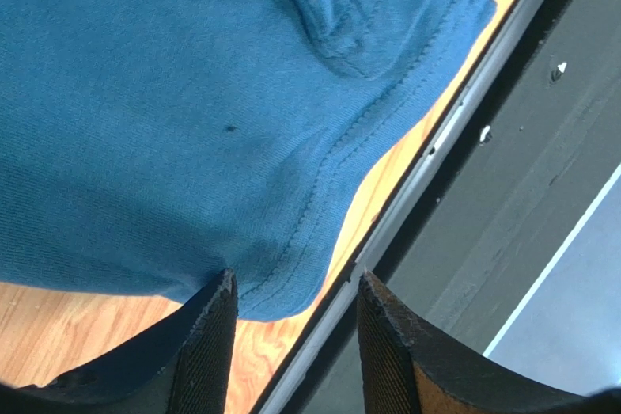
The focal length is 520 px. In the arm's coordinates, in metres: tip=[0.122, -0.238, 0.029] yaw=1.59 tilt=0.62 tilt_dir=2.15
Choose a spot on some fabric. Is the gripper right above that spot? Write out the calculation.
Fabric: pixel (99, 105)
Where the gripper would land: (277, 264)
Gap right in the picture ≈ -0.040 m
Gap up in the picture ≈ 0.055 m
Picture right, in the arm's axes = (cos(yaw), sin(yaw)) = (cos(1.59), sin(1.59)) = (-0.019, 1.000)
Picture up, in the arm's axes = (-sin(yaw), cos(yaw)) = (-1.000, -0.019)
Move = gap right × picture right + gap up × picture up = -0.040 × (-0.019, 1.000) + 0.055 × (-1.000, -0.019) = (-0.054, -0.041) m
Goal = tip + move = (0.122, -0.238) + (-0.054, -0.041) = (0.068, -0.279) m
Length of the move = √((-0.054)² + (-0.041)²) = 0.068 m
Lined up (within 0.02 m)? 0.068 ≥ 0.02, so no
